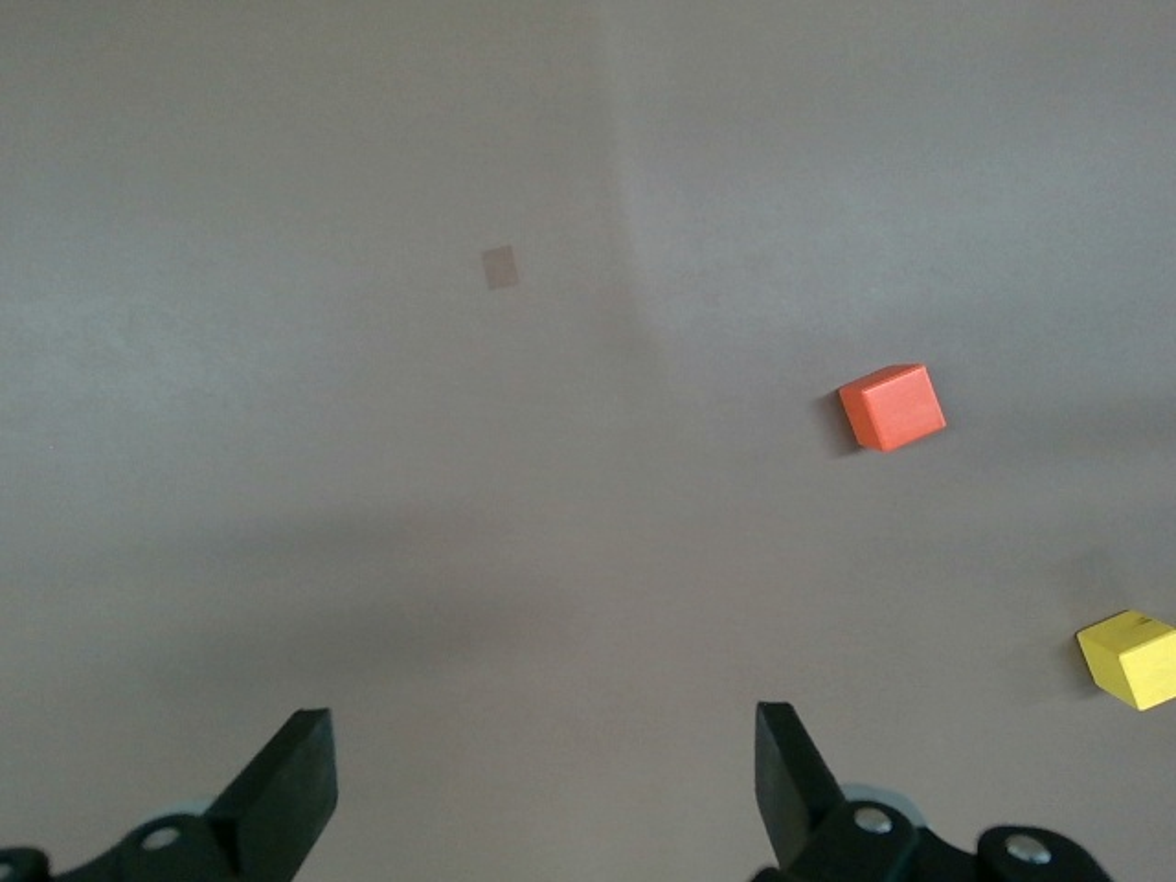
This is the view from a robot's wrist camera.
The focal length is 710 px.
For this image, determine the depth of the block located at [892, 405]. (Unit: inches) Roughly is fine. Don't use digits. Twenty inches
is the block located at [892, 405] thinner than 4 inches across Yes
